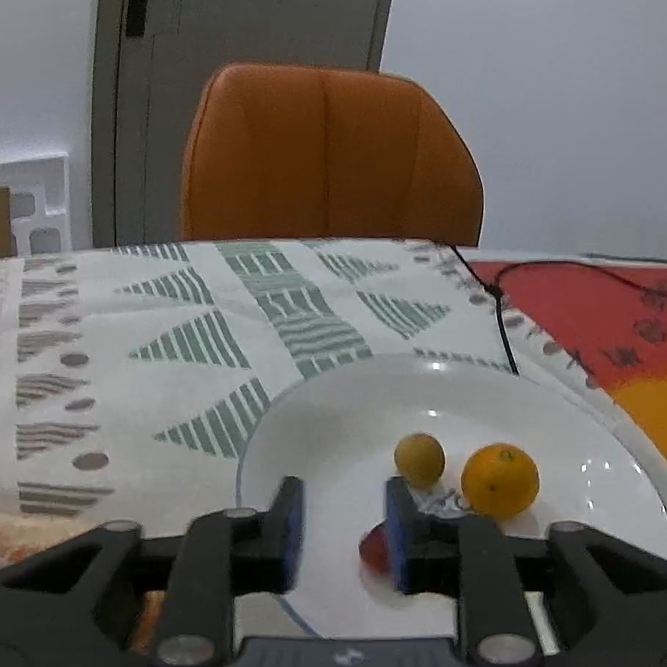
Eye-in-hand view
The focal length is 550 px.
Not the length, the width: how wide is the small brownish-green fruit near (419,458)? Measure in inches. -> 1.0 inches
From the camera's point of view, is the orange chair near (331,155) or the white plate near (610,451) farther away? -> the orange chair
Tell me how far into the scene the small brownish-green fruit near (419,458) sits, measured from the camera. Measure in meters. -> 0.265 meters
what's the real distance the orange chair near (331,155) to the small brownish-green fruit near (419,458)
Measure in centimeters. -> 61.5 centimeters
